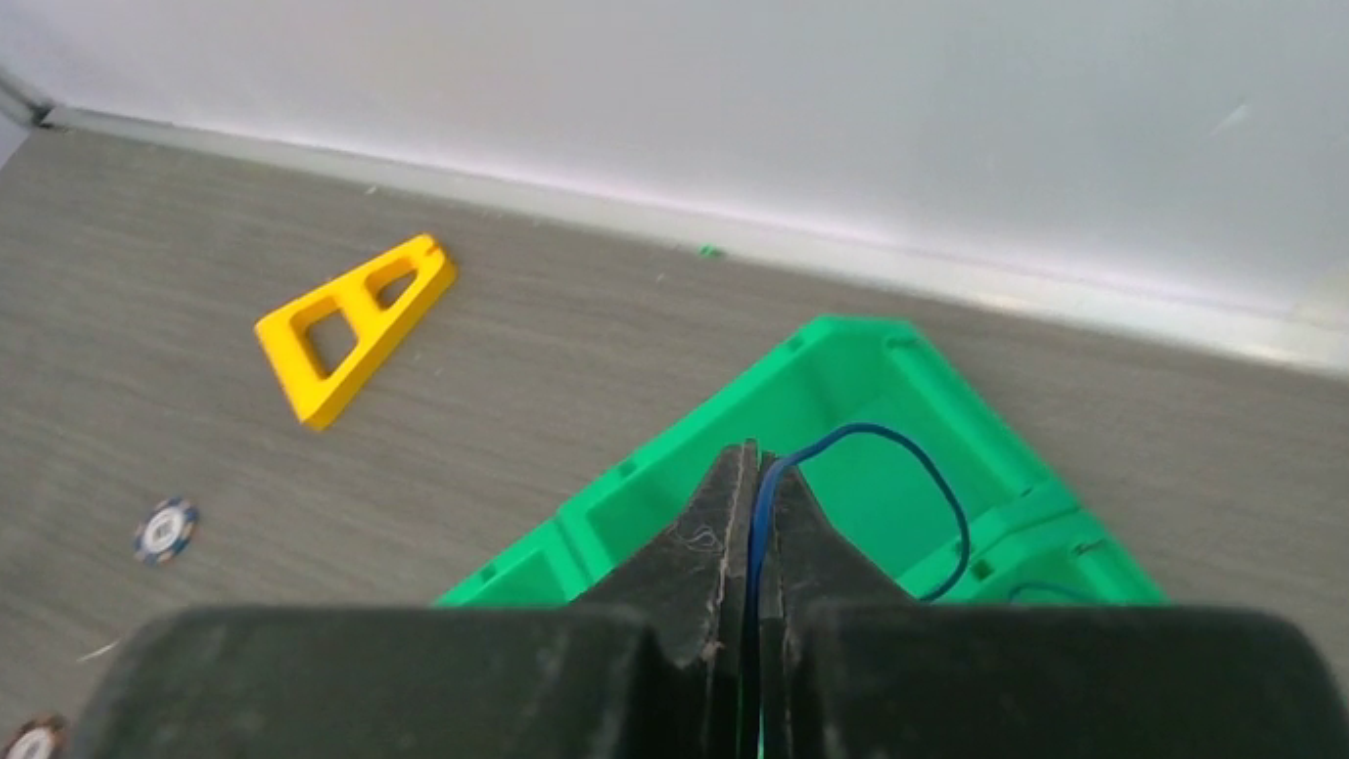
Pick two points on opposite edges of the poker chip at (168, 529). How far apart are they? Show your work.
Actual size ≈ 4.0 cm
Edge pixels: (142, 559), (190, 505)
Size in pixels = √((190 - 142)² + (559 - 505)²) = 72 px
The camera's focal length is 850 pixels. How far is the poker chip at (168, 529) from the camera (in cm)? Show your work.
Depth = focal length × actual size / size in pixels = 850 × 4.0 / 72 = 47.2 cm
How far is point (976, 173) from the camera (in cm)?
39.8
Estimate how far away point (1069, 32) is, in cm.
30.9
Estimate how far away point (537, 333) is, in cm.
50.4
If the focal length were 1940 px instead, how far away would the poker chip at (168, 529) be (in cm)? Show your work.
Depth = focal length × actual size / size in pixels = 1940 × 4.0 / 72 = 107.8 cm
